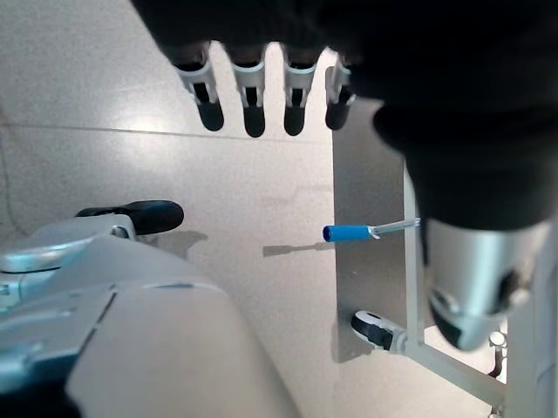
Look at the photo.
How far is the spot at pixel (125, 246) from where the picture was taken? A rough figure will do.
The spot at pixel (125, 246) sits about 21 centimeters away.

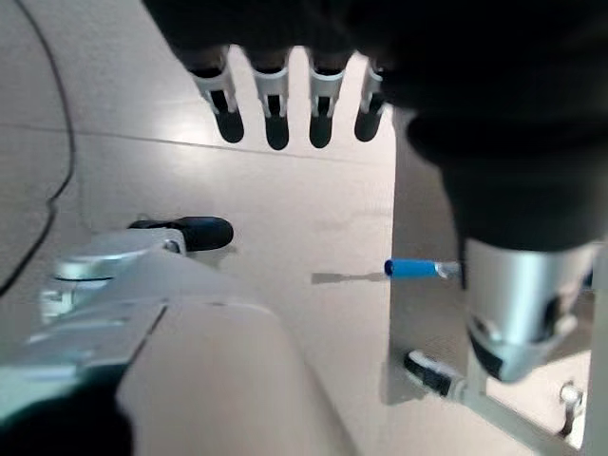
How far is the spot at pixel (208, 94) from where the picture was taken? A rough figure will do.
The spot at pixel (208, 94) sits about 12 centimeters away.

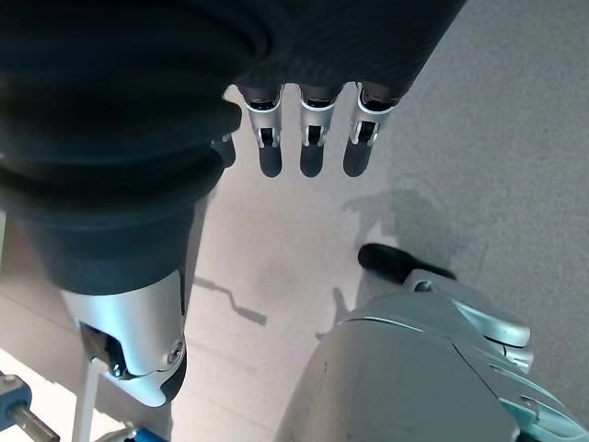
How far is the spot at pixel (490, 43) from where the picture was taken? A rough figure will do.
The spot at pixel (490, 43) sits about 56 centimeters away.

